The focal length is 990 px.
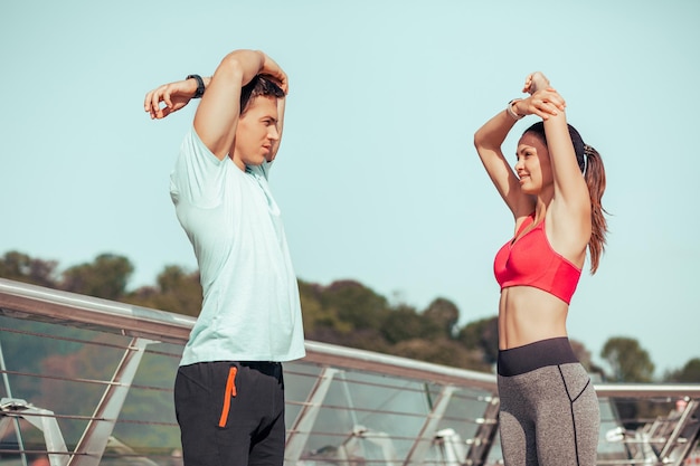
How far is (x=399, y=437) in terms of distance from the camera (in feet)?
15.8

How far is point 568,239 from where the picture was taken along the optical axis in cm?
280

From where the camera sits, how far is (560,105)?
2867mm

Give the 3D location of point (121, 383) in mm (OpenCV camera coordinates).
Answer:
(-778, 513, 3352)

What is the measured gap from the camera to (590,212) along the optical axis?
2852mm

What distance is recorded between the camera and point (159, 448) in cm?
393

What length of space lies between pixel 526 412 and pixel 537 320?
0.87 ft

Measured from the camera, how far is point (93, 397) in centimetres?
336

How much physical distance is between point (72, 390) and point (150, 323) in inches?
14.1

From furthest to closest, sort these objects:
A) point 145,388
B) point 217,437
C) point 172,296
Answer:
point 172,296 > point 145,388 > point 217,437

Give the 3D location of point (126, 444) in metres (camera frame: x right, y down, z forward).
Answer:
(-0.83, 0.79, 3.68)

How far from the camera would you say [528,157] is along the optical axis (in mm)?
2990

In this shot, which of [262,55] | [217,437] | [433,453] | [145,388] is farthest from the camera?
[433,453]

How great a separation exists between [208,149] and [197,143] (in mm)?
31

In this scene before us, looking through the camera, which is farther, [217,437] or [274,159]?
[274,159]

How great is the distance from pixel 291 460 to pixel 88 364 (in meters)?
1.23

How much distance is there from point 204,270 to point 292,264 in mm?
276

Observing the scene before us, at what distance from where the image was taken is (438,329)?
262ft

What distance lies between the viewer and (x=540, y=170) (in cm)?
296

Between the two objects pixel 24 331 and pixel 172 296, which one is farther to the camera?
pixel 172 296

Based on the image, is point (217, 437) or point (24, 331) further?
point (24, 331)

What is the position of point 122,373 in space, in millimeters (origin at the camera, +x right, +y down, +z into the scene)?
(-781, 483, 3381)

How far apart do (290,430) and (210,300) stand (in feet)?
6.44
